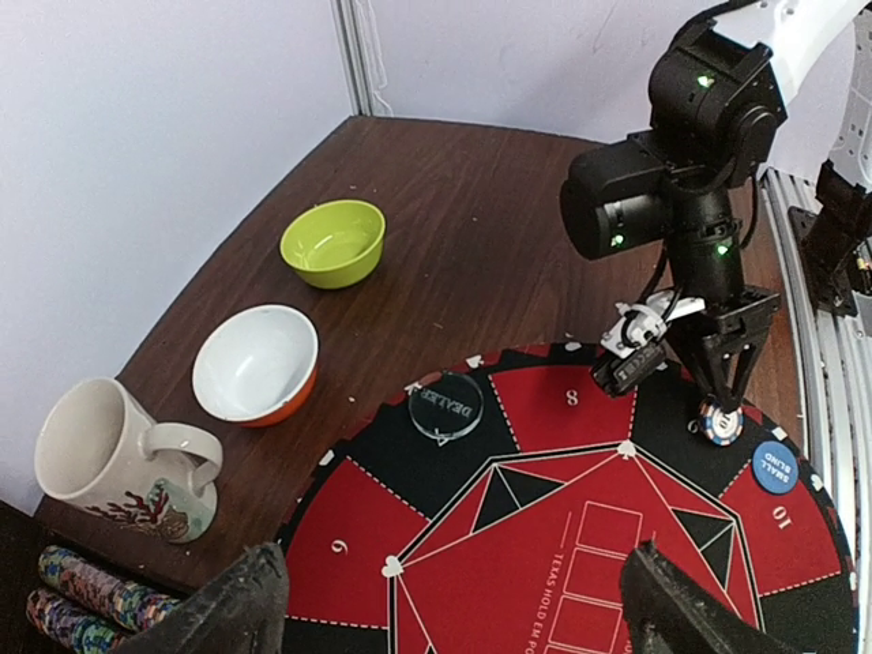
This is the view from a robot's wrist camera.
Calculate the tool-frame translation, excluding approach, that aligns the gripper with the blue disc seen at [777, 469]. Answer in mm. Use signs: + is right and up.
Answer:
274, -143
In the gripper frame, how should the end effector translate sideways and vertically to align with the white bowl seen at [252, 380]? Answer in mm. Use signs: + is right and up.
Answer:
-185, -111
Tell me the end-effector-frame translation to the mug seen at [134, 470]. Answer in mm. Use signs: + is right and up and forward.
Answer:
-202, -87, 113
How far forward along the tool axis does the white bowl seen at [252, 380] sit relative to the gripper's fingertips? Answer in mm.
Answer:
274
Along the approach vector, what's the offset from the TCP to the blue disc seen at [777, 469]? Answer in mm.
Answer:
178
